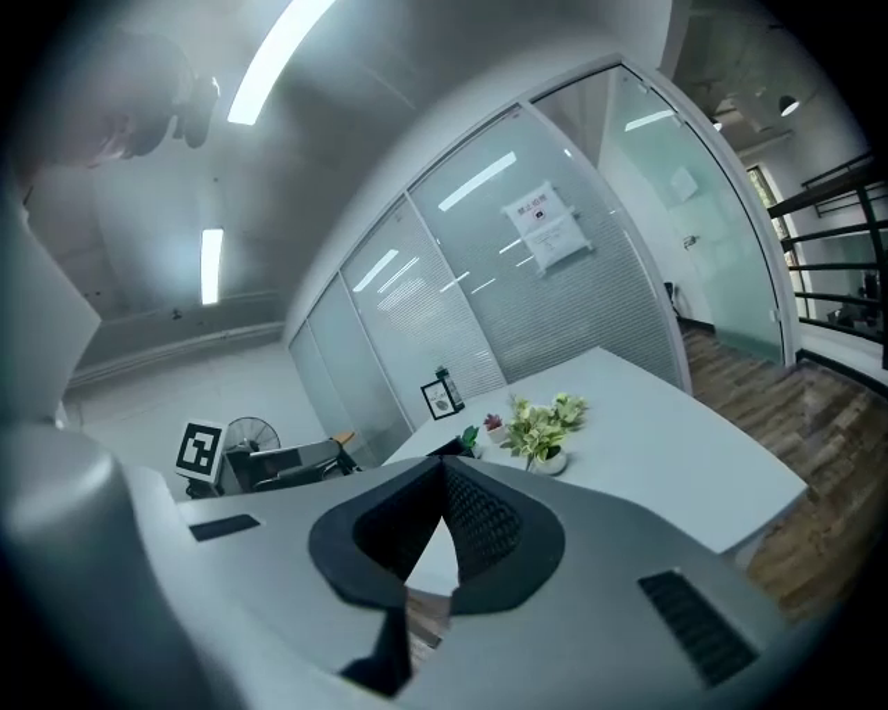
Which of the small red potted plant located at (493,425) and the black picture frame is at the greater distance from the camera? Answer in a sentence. In this photo, of the small red potted plant located at (493,425) and the black picture frame, the more distant one is the black picture frame.
